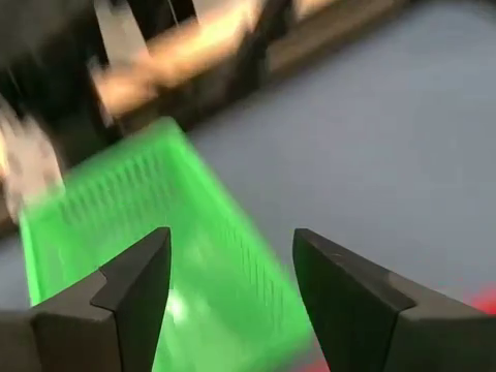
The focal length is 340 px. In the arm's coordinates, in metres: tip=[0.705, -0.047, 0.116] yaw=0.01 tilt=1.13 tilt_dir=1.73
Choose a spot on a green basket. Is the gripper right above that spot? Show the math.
Green basket: at (236, 326)
Spot straight below the gripper: (279, 349)
Offset right in the image ~ -0.022 m
Offset up in the image ~ 0.015 m
Image right, in the arm's axes = (cos(yaw), sin(yaw)) = (cos(0.01), sin(0.01)) = (1.000, 0.010)
Image up, in the arm's axes = (-sin(yaw), cos(yaw)) = (-0.010, 1.000)
Move = offset right * image right + offset up * image up = -0.022 * (1.000, 0.010) + 0.015 * (-0.010, 1.000) = (-0.022, 0.015) m
Goal = tip + move = (0.705, -0.047) + (-0.022, 0.015) = (0.683, -0.032) m
Length of the move = sqrt((-0.022)**2 + 0.015**2) = 0.027 m
Lined up (within 0.02 m)? 0.027 >= 0.02, so no
